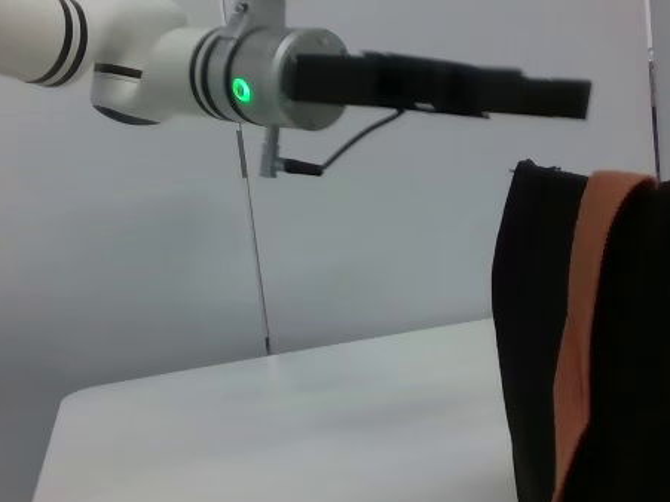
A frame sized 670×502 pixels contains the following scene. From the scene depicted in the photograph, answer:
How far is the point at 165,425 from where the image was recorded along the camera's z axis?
0.691 m

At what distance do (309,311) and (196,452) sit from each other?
25.9cm

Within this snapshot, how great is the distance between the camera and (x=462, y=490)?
53.6 cm

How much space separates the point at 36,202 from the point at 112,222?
67 millimetres

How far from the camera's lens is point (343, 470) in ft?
1.897

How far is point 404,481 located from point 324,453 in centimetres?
7.3

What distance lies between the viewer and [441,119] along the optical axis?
868mm

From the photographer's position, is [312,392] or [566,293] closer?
[566,293]

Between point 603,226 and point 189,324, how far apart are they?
0.615 meters

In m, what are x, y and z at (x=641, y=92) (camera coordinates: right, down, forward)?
(0.306, -0.159, 0.910)

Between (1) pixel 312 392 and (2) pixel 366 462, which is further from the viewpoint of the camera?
(1) pixel 312 392

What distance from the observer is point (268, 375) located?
0.791m

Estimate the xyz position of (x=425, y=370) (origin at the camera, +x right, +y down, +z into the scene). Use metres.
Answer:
(0.076, 0.101, 0.762)

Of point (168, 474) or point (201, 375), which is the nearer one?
point (168, 474)

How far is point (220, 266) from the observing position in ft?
2.763

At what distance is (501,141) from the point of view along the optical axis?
885 mm

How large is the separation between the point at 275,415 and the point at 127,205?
25.4cm

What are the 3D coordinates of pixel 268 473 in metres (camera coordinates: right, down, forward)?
(-0.043, 0.144, 0.587)

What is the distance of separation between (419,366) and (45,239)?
1.151 feet

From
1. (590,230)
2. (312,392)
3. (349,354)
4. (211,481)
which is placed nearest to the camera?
(590,230)

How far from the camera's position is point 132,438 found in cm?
67.3

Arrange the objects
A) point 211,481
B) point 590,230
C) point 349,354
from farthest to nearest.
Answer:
1. point 349,354
2. point 211,481
3. point 590,230

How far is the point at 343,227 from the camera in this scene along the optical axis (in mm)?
864
